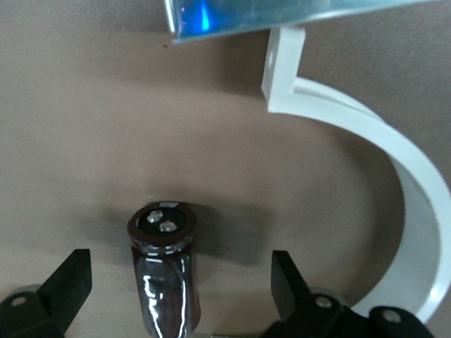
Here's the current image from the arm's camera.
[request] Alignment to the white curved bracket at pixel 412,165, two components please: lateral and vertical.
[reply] 0.083 metres right, 0.062 metres up
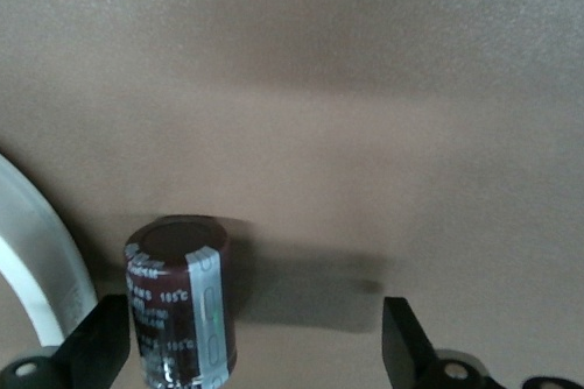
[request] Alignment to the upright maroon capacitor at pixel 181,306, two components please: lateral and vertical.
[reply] 0.017 metres left, 0.024 metres up
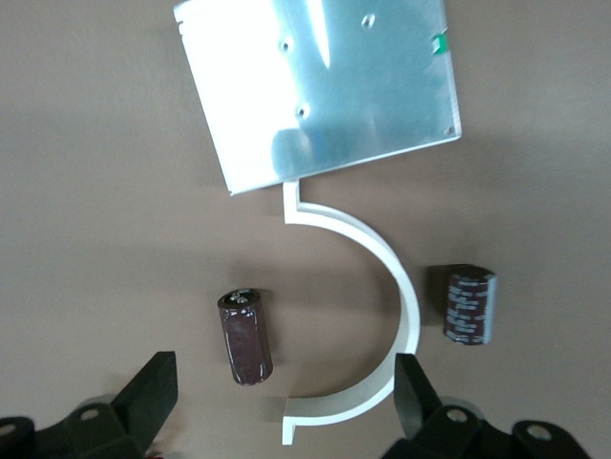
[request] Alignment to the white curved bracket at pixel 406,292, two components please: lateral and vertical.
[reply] 0.072 metres right, 0.019 metres up
